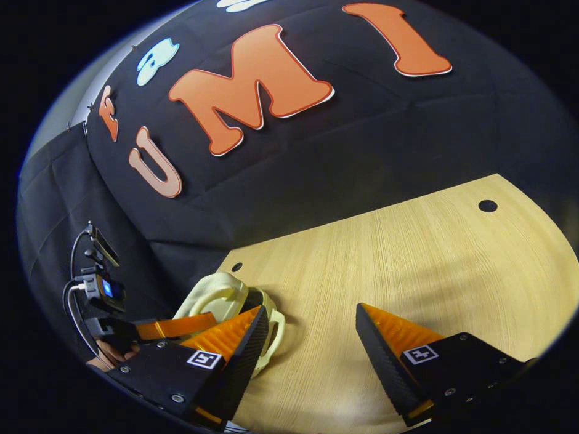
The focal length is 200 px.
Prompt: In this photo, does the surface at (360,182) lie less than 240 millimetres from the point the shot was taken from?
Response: no

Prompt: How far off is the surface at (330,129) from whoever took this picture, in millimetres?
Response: 396 millimetres

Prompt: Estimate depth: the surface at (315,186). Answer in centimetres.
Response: 52.0 centimetres

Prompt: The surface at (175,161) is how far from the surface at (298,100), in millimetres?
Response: 427 millimetres

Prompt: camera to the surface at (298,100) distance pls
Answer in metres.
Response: 0.356 metres

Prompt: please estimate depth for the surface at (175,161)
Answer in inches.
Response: 21.1 inches

